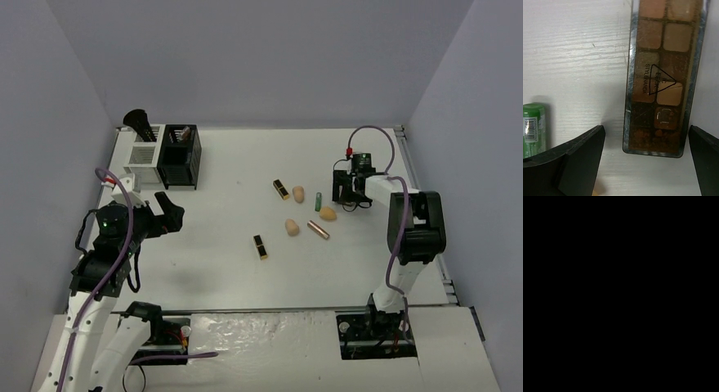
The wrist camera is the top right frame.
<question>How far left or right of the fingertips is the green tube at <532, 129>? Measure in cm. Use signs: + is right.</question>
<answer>-8.9</answer>
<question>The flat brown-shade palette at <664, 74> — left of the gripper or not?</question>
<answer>No</answer>
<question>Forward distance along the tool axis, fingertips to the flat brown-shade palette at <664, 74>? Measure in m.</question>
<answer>0.018</answer>
